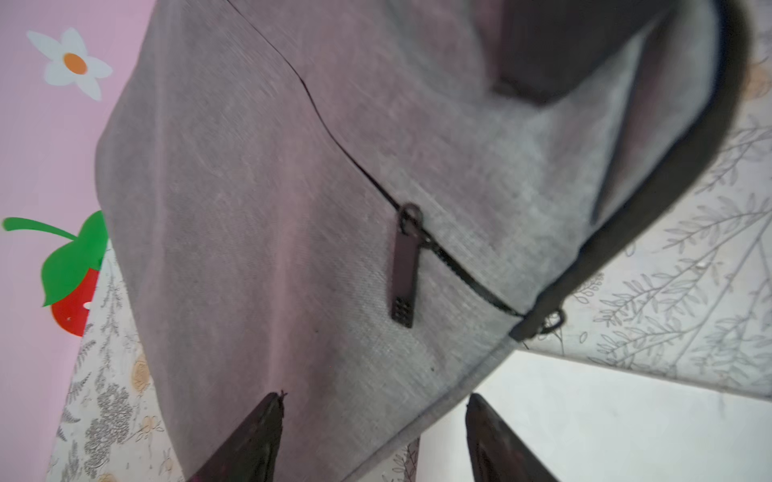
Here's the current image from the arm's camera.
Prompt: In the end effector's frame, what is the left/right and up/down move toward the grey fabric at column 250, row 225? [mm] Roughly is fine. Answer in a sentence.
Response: Depth aside, aligning with the grey fabric at column 250, row 225 needs a move of 81 mm left and 22 mm up.

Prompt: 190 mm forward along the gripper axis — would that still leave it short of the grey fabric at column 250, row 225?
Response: no

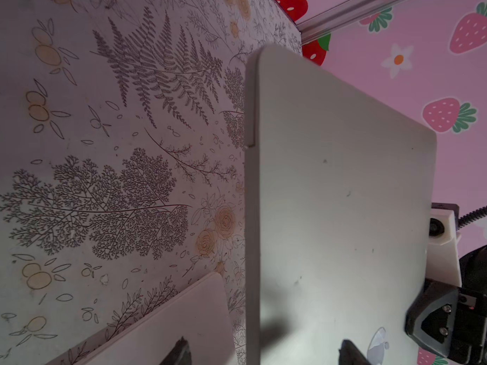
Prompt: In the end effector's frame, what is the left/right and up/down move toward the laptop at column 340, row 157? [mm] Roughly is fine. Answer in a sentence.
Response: Depth aside, aligning with the laptop at column 340, row 157 needs a move of 33 mm right and 58 mm up.

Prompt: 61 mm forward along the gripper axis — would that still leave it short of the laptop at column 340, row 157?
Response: no

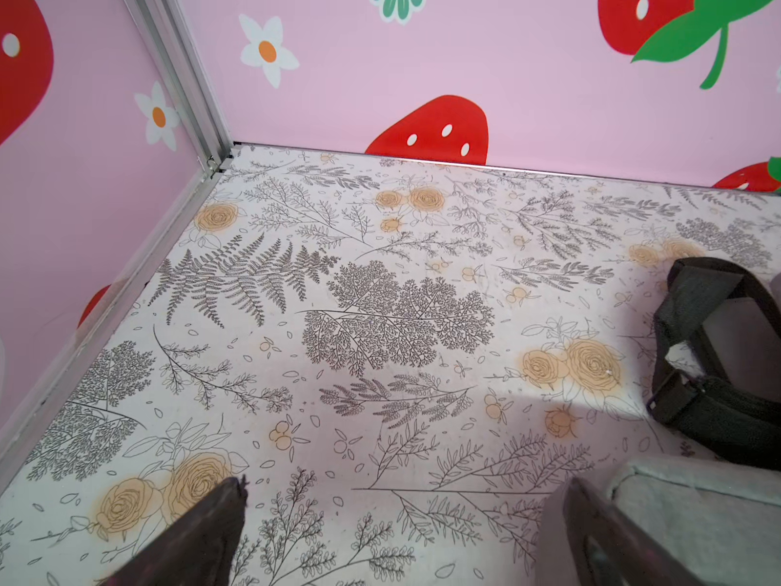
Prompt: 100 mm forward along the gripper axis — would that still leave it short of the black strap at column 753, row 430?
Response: no

